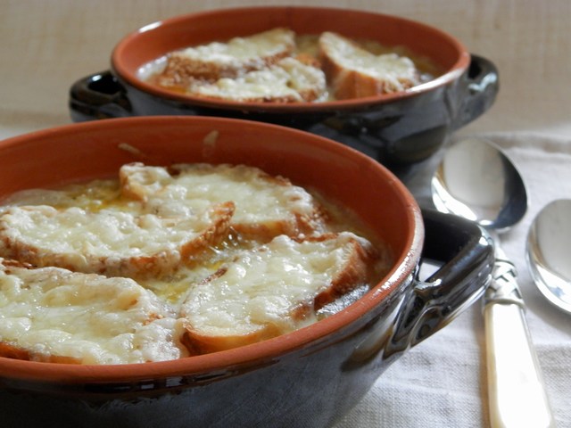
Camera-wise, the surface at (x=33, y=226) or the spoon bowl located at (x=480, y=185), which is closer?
The surface at (x=33, y=226).
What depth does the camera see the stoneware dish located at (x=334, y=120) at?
19.4 inches.
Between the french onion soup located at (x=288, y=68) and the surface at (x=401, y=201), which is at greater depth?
The french onion soup located at (x=288, y=68).
